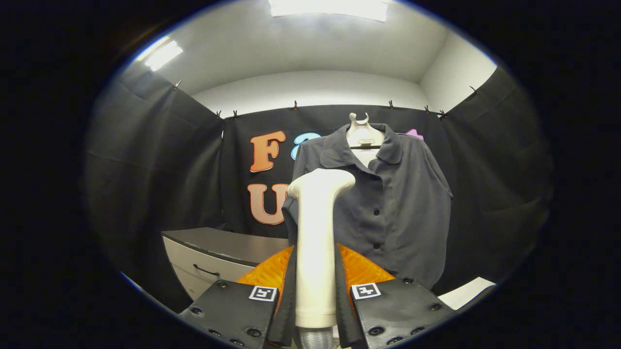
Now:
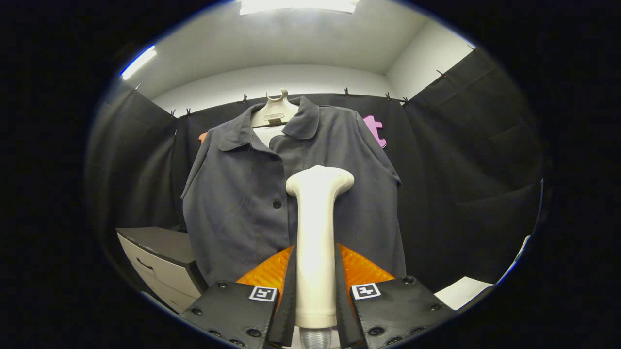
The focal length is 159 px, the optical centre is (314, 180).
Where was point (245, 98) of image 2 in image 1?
[296, 104]
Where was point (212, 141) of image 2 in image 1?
[311, 157]
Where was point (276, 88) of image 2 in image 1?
[321, 95]
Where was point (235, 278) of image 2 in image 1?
hidden
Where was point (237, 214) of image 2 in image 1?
[344, 220]
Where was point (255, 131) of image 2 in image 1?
[353, 152]
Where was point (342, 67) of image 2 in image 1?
[380, 75]
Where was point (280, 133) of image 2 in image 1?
[375, 157]
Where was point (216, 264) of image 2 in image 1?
hidden
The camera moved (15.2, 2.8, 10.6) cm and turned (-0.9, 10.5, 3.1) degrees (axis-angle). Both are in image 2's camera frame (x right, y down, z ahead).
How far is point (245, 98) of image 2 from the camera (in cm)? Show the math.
Same point in image 1: (296, 104)
Lens distortion: too large to triangulate
Depth ≈ 104.5 cm
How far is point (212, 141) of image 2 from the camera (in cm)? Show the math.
Same point in image 1: (311, 157)
Lens distortion: too large to triangulate
Depth ≈ 32.0 cm
